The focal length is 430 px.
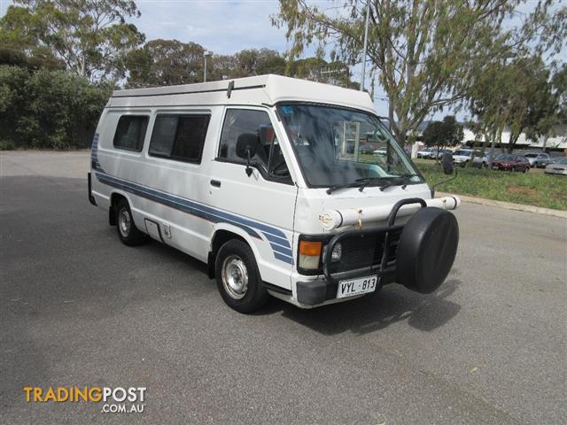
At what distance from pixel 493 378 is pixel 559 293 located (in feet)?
8.90

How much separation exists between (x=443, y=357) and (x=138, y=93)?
5.16 meters

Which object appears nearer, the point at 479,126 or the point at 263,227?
the point at 263,227

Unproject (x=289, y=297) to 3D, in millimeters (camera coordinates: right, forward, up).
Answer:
(49, 3654, -720)

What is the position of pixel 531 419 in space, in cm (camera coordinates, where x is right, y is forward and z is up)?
(166, 289, -139)

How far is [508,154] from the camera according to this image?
113 ft

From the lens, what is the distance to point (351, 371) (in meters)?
3.33

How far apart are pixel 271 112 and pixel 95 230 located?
15.4 ft

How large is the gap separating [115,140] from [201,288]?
9.93 feet

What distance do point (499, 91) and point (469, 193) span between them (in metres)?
6.12

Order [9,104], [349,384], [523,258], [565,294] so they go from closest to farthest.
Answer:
[349,384] → [565,294] → [523,258] → [9,104]

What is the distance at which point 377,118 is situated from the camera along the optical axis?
4.84 meters

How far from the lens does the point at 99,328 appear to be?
3836 millimetres

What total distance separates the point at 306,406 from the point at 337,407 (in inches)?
8.2

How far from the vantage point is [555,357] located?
3.73 m

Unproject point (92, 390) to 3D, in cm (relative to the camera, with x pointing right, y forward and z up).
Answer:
(-132, 296, -123)

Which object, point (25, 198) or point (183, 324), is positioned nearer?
point (183, 324)

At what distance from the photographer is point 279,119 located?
3834 mm

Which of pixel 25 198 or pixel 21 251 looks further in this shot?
pixel 25 198

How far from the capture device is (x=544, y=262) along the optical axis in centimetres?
677

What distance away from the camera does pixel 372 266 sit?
380cm

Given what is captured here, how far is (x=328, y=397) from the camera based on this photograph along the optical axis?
2994mm

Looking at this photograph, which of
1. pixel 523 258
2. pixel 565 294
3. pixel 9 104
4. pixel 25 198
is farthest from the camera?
pixel 9 104
